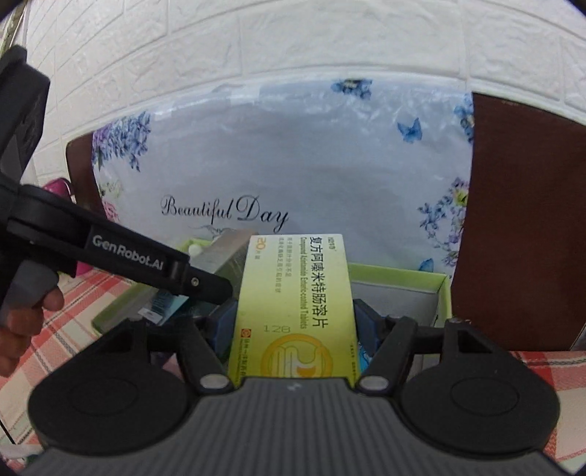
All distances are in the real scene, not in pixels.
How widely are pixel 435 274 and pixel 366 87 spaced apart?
16.3 cm

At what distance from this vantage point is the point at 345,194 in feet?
0.722

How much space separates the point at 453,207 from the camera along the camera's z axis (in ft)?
0.625

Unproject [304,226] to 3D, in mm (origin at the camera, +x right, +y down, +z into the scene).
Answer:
(10, -10, 248)

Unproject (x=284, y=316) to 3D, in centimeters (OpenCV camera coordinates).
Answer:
(-0.5, 3.9, 12.9)

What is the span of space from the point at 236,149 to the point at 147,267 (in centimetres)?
16.7

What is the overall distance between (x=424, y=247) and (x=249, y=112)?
0.625 feet

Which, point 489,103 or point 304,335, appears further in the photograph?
point 489,103

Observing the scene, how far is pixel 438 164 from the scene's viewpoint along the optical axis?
181 mm

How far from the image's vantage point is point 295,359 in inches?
4.46

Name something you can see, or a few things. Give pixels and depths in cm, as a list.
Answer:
- tablet box (293, 311): 13.1 cm

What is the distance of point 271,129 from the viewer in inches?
8.60

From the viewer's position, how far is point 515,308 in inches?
7.77

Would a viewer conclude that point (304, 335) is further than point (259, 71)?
No

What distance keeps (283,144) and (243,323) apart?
6.05 inches

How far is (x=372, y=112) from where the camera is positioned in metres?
0.183

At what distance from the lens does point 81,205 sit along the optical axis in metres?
0.423

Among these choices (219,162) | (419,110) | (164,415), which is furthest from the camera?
(219,162)
